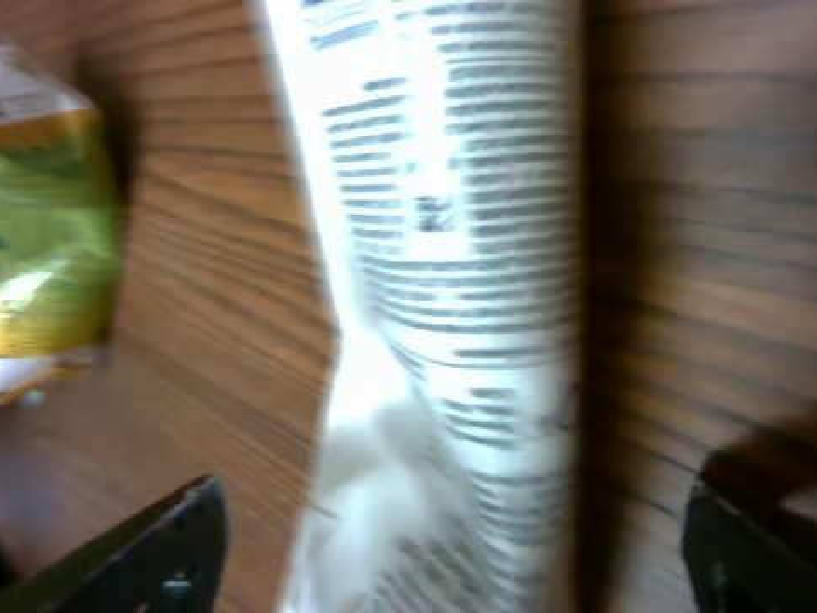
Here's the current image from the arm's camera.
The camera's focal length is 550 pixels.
Checking alignment with the green packet seen at 19,215: does the arm go left or right?
left
fingertips to the green packet seen at 19,215, forward component along the approach axis only in cm? Roughly is fine. Number only.
10
what correction lines the end effector up with the white packet seen at 431,84? horizontal and vertical
Use cm. Roughly is fine.
left: 0 / up: 7
